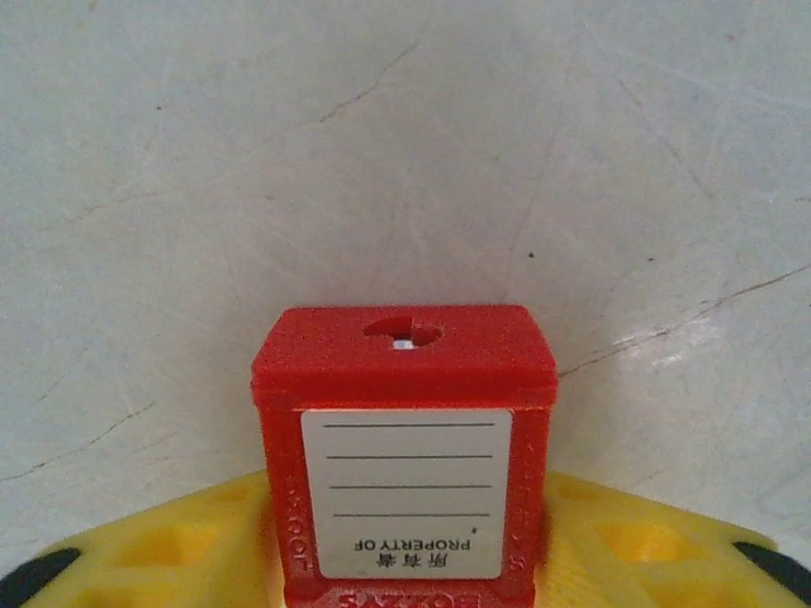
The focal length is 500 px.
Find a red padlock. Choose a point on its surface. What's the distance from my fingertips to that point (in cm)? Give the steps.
Where the fingertips would meet: at (402, 494), depth ≈ 9.3 cm
Red padlock: at (403, 417), depth ≈ 6.3 cm
Ahead = object depth - fingertip depth = 6.3 - 9.3 = -3.0 cm
Right of the fingertips ≈ 0.0 cm
Down from the fingertips ≈ -2.1 cm
Distance = sqrt(ahead^2 + right^2 + down^2) = sqrt((-3.0)^2 + 0.0^2 + (-2.1)^2) = 3.7 cm
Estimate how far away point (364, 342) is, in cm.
6.8
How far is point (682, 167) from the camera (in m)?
0.070
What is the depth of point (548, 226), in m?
0.073
